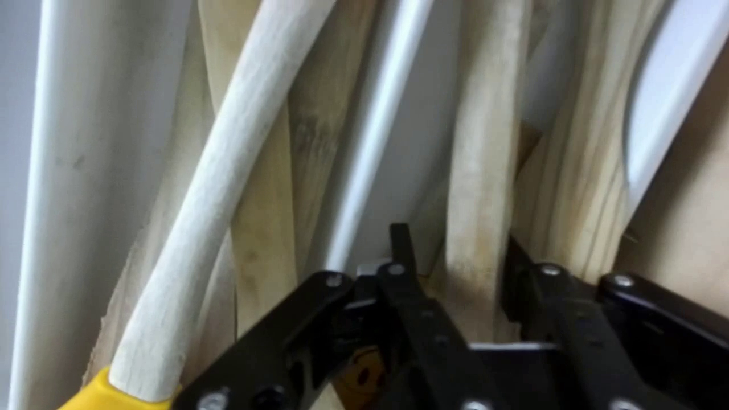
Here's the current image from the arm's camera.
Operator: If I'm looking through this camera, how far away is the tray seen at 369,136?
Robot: 13.5 centimeters
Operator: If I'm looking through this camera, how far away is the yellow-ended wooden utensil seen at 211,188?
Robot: 12.0 centimeters
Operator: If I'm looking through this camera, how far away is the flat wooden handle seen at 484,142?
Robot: 13.6 centimeters
